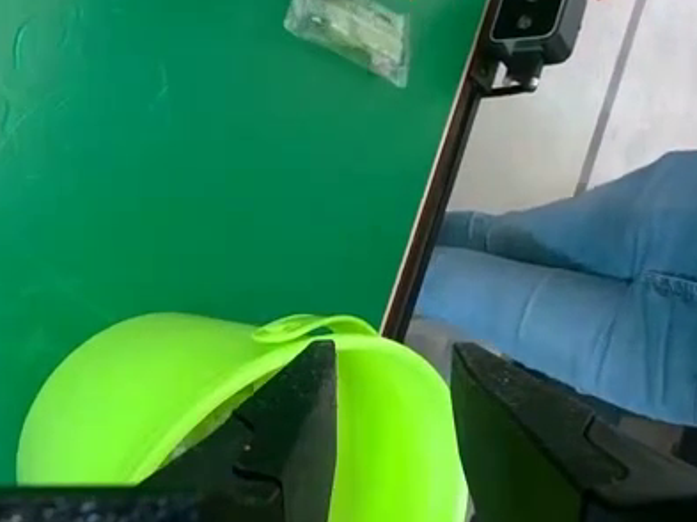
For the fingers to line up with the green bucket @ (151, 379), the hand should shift 6.8 cm left.
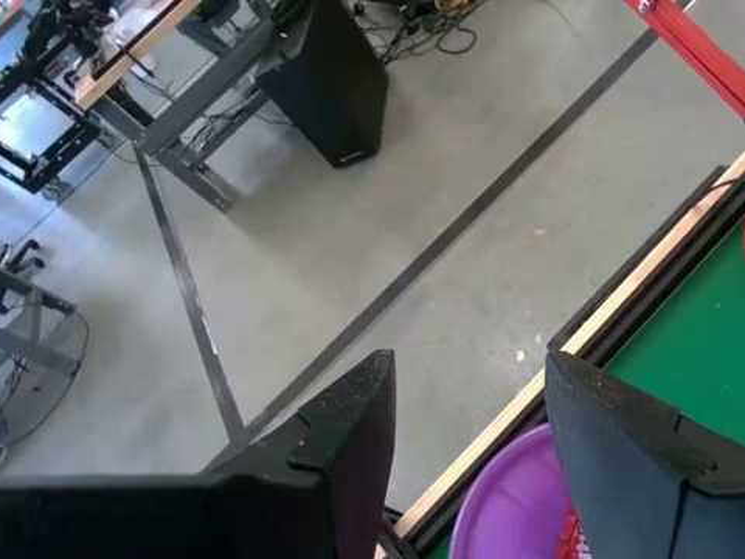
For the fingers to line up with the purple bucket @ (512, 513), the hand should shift 4.4 cm right.
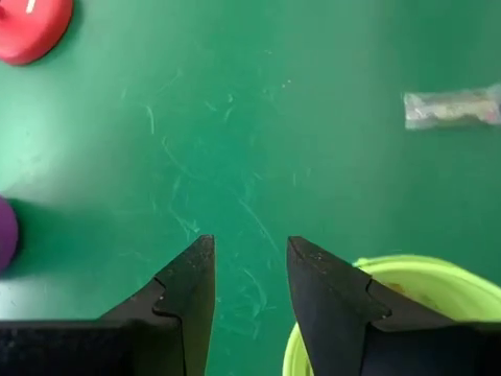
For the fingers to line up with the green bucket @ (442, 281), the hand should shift 12.4 cm right.
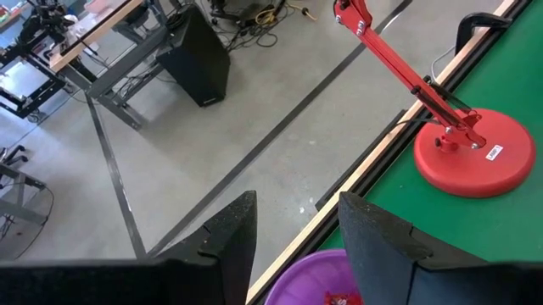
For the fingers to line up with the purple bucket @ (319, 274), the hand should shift 4.1 cm right.
